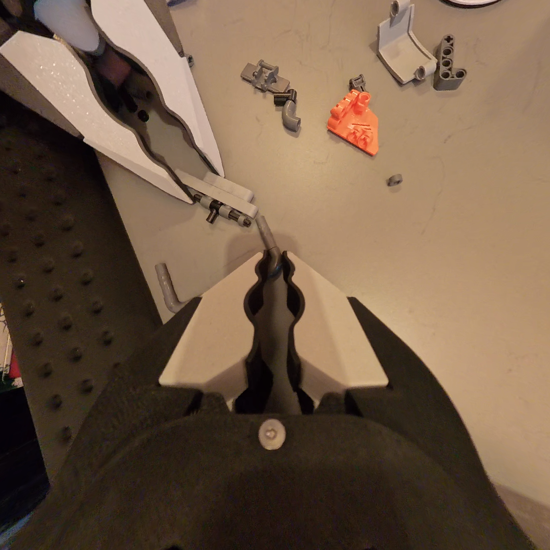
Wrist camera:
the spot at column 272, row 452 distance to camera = 1.8 in
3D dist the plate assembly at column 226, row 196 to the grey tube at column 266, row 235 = 1.6 in
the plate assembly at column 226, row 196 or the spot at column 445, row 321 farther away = The plate assembly at column 226, row 196
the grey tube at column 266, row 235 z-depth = 6.2 in
